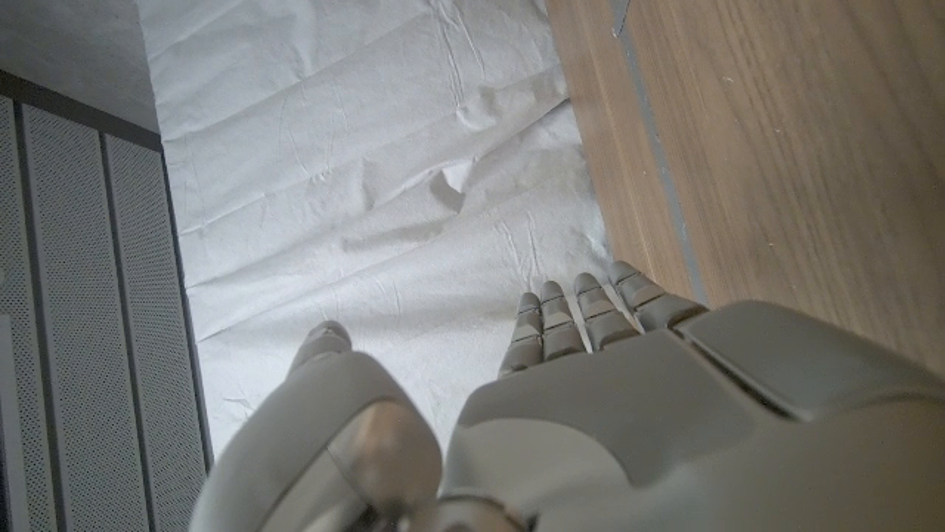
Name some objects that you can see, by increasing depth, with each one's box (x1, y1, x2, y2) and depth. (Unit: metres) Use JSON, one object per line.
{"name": "white crumpled sheet", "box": [137, 0, 608, 452], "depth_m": 0.631}
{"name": "gray perforated panel", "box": [106, 136, 205, 531], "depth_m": 1.170}

